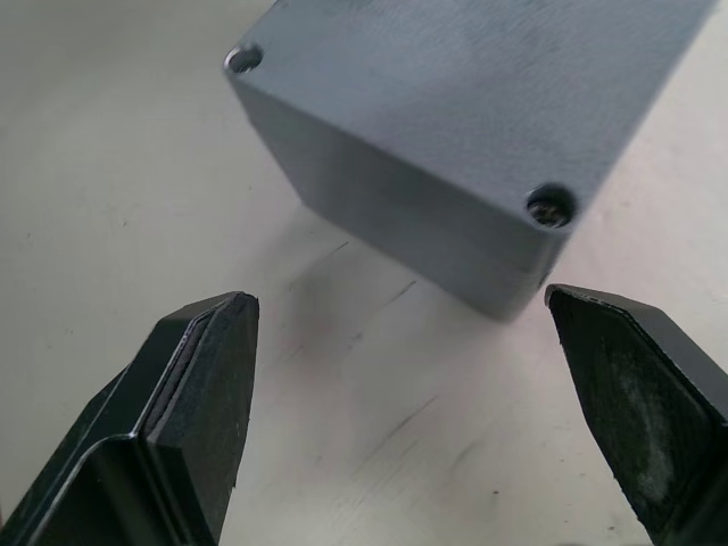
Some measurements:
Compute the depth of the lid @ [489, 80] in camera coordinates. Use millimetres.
approx. 80 mm
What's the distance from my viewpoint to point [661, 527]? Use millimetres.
approx. 65 mm
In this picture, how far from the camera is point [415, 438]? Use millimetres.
approx. 117 mm
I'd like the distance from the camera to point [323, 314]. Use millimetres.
approx. 131 mm
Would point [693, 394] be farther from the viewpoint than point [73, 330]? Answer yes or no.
no
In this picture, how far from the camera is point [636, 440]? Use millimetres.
approx. 71 mm
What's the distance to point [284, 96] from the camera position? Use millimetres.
approx. 84 mm
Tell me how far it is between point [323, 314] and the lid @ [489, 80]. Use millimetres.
approx. 77 mm
